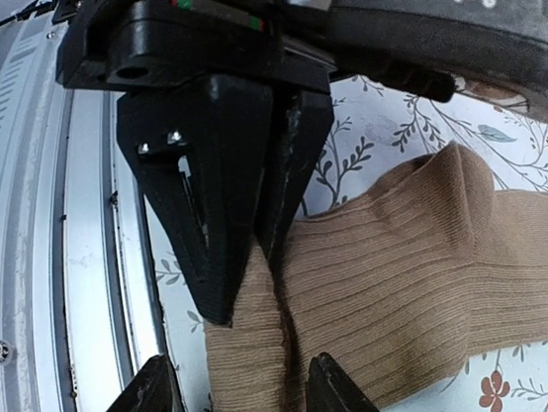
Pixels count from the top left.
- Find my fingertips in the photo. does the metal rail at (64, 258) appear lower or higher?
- The metal rail at (64, 258) is higher in the photo.
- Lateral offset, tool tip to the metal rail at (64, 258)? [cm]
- About 8.2 centimeters to the left.
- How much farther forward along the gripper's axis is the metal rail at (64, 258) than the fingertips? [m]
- 0.057 meters or so.
